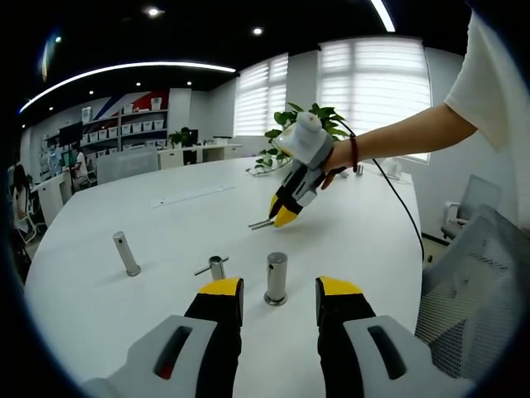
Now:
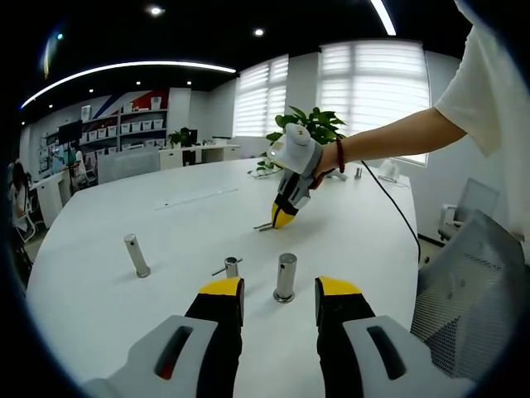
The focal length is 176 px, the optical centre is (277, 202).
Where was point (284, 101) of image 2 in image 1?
[284, 100]
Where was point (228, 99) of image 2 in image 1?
[228, 98]
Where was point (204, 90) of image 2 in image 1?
[204, 90]
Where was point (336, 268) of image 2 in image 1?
[334, 268]
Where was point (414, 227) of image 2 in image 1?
[418, 225]
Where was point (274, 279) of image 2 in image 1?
[265, 281]
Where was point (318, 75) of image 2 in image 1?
[318, 73]
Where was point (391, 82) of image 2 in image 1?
[391, 79]
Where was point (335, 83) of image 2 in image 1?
[335, 81]
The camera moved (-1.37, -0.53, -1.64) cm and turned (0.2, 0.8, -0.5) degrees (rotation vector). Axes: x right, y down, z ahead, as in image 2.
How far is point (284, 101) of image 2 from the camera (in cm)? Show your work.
Same point in image 1: (284, 100)
Lens distortion: too large to triangulate
Depth by eye ≈ 291.0 cm
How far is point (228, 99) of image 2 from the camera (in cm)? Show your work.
Same point in image 1: (228, 98)
Lens distortion: too large to triangulate
Depth by eye ≈ 405.7 cm
